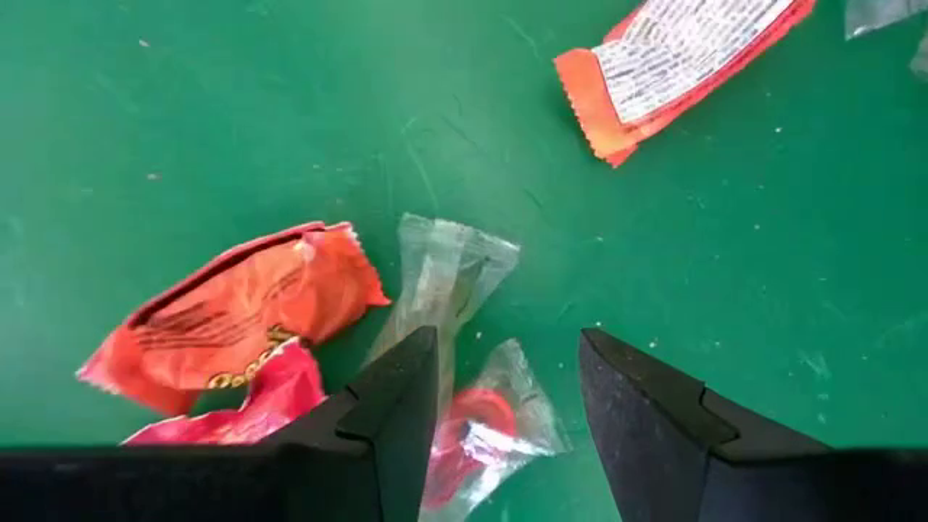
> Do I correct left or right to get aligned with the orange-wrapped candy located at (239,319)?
Left
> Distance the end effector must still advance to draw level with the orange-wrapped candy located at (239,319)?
Around 0.9 inches
